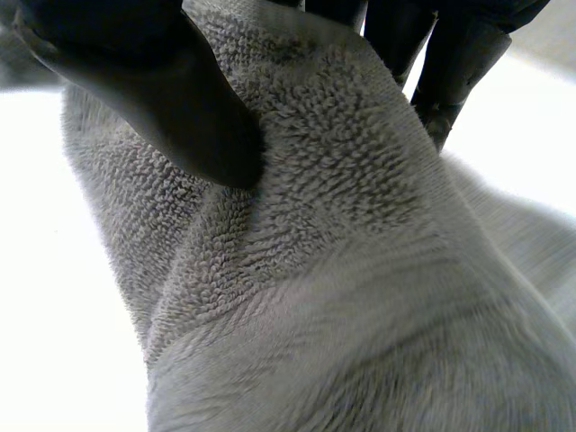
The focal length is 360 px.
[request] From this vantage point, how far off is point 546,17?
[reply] 54.0 cm
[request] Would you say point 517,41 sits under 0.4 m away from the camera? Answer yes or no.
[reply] No
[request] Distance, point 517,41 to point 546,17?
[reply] 4.6 cm
